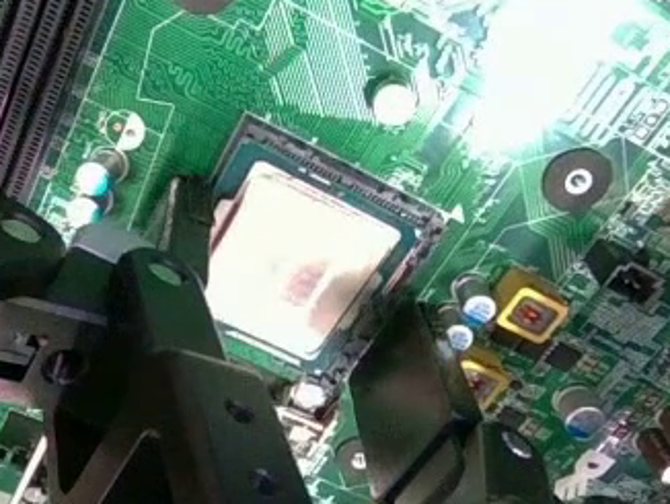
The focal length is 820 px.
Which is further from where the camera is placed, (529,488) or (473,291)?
(473,291)

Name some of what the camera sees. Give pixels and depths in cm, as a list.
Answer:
- green motherboard (259, 33): 14.0 cm

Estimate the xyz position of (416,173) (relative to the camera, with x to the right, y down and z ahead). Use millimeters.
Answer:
(14, -14, 153)

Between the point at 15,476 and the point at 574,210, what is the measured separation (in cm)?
13.4

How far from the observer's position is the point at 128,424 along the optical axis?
0.295 ft

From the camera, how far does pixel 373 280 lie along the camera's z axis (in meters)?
0.157

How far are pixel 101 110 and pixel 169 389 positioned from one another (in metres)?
0.074

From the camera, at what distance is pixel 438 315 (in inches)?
6.10

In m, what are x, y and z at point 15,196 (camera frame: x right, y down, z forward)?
(-0.059, -0.010, 0.145)

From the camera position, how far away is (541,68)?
146 mm

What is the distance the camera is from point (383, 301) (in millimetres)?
159

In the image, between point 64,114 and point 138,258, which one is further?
point 64,114

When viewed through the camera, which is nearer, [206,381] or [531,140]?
[206,381]

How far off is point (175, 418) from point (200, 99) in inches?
3.00

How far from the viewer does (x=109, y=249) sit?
12.0 centimetres

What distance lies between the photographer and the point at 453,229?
0.158 m

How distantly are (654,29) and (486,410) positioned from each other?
0.075 meters

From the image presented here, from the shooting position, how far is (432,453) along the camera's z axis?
128 millimetres
